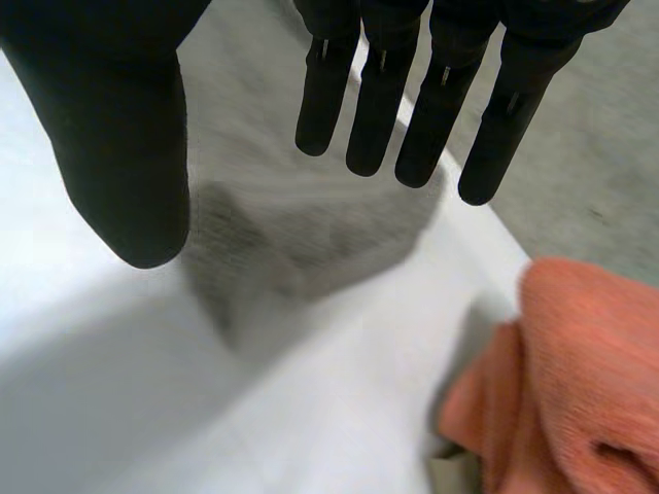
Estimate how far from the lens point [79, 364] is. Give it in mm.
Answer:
170mm
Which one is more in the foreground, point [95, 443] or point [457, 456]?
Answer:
Point [95, 443]
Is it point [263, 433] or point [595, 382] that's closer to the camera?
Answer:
Point [595, 382]
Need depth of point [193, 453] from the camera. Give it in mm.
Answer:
177mm
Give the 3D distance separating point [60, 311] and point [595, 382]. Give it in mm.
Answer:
234mm
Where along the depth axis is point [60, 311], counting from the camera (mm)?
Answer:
176mm
